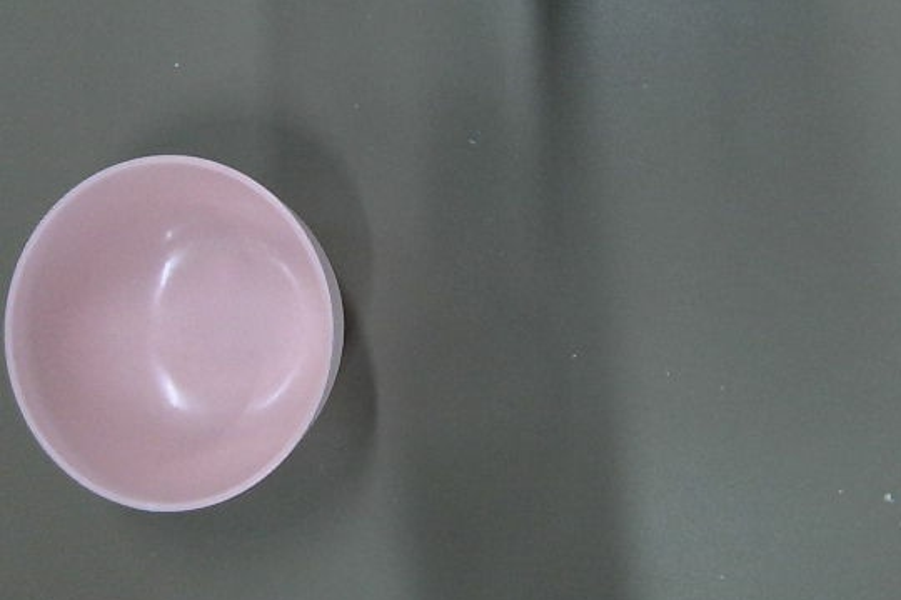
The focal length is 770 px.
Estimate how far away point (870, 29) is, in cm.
31.6
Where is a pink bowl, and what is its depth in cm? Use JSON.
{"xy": [169, 332], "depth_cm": 34.6}
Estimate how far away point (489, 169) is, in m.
0.34
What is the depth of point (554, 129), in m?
0.33
